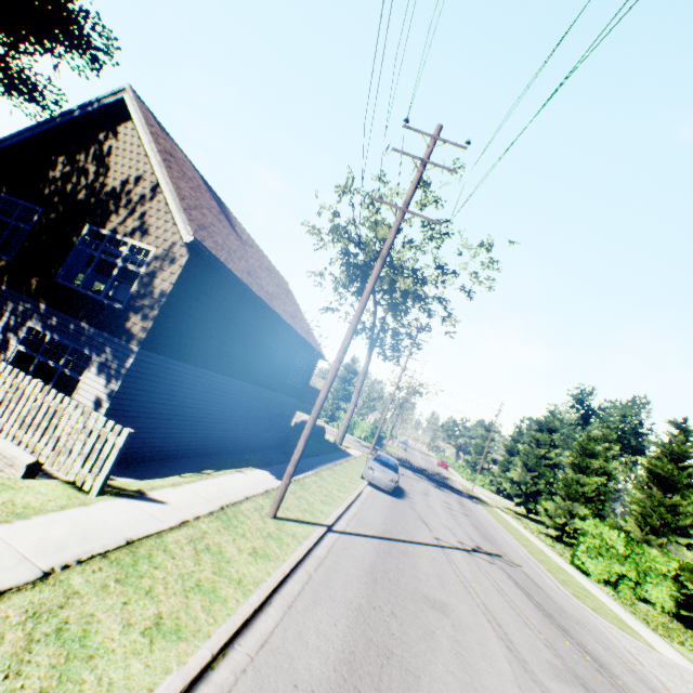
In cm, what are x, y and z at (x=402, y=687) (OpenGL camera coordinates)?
(78, -479, -487)

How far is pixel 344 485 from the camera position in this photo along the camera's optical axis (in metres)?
15.4

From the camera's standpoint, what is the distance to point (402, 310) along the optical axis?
3516 cm

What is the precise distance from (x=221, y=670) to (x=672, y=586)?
24986 millimetres

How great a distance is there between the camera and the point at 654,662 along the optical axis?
10125 millimetres

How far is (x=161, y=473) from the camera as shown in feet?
36.7

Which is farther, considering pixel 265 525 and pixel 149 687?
pixel 265 525

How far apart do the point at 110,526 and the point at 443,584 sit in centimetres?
813

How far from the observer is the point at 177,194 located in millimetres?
10320

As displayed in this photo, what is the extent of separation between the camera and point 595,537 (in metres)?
19.5

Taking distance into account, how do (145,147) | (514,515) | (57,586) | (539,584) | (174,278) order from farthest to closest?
(514,515) → (539,584) → (145,147) → (174,278) → (57,586)

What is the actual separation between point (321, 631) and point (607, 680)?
290 inches

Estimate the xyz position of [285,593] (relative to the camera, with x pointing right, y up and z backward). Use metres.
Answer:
(-1.04, -4.20, -5.88)

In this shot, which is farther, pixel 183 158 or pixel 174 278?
pixel 183 158

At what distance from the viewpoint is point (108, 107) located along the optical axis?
12.2m

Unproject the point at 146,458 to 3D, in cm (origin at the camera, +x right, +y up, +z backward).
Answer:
(-668, -374, -1158)

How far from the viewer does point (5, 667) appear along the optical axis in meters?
2.96

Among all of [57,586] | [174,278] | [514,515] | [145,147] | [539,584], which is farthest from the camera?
[514,515]

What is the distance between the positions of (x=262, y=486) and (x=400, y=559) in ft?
14.7

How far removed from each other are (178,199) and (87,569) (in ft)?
30.5

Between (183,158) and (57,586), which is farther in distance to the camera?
(183,158)

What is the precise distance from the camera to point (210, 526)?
679cm

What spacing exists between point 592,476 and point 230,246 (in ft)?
107
